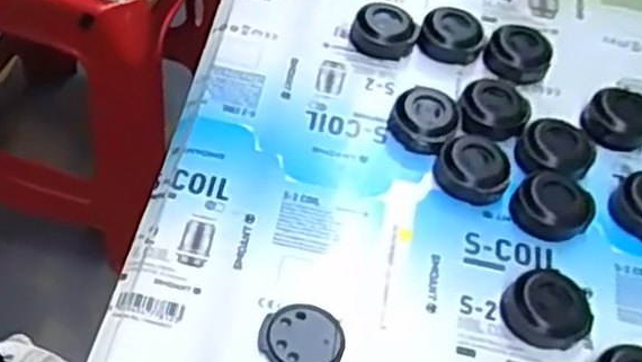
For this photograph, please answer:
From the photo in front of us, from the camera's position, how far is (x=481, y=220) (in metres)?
0.35

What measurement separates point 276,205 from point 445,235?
0.07m

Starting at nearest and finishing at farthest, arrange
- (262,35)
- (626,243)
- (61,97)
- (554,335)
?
(554,335), (626,243), (262,35), (61,97)

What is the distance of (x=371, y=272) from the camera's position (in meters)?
0.32

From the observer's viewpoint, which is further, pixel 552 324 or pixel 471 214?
pixel 471 214

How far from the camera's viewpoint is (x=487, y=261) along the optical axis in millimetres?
337

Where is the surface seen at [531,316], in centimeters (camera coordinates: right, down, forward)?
(7.9, 5.2, 32.0)

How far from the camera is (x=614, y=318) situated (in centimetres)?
33.0

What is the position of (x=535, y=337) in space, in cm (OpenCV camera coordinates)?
(8.0, 6.0, 31.7)

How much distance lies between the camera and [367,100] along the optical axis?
15.14 inches

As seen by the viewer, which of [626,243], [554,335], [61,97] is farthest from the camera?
[61,97]

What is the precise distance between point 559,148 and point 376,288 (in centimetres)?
11.0

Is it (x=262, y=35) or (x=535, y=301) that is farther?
(x=262, y=35)

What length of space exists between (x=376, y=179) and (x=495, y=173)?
0.05 meters

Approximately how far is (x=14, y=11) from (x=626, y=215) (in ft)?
2.36

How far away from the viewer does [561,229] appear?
34.4cm

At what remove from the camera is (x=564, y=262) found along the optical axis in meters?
0.34

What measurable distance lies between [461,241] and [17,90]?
116.8 centimetres

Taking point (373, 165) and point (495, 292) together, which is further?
point (373, 165)

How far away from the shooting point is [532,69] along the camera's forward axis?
0.40 metres

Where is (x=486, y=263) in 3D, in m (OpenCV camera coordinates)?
(0.065, 0.034, 0.336)

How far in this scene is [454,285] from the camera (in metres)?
0.33

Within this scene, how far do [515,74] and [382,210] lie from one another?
0.351 ft
